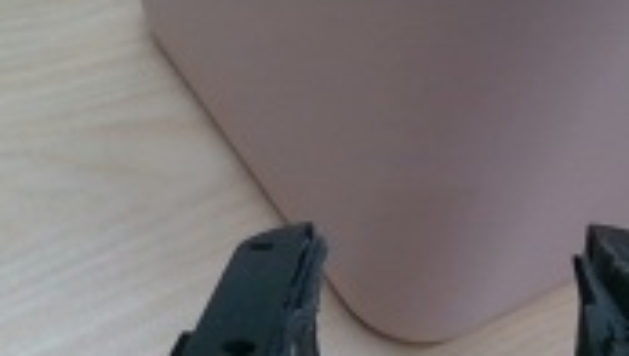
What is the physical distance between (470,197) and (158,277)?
81mm

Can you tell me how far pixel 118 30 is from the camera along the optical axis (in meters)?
0.246

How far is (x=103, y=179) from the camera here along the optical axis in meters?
0.205

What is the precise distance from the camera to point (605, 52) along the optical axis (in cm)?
12.1

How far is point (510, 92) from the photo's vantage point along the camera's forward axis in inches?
4.90

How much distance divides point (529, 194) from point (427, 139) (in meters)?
0.023

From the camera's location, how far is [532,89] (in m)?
0.124

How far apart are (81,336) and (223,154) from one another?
0.212 ft

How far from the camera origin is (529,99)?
12.5cm

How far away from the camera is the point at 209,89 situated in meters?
0.213

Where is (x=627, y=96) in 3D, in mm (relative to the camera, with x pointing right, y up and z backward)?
(54, 14, -134)

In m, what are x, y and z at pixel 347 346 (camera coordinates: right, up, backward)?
(0.008, -0.039, -0.179)

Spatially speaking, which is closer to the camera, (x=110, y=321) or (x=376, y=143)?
(x=376, y=143)

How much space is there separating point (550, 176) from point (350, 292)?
0.057 metres

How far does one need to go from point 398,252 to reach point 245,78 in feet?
0.194

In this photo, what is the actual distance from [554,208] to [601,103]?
0.096 ft

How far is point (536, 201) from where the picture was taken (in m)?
0.147

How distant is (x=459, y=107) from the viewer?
0.129 meters

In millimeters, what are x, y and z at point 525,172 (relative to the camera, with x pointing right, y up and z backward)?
(38, 1, -138)

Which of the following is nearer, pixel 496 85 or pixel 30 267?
pixel 496 85

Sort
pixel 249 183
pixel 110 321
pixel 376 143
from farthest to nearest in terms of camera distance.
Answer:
pixel 249 183
pixel 110 321
pixel 376 143

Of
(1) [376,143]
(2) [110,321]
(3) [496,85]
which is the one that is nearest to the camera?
(3) [496,85]
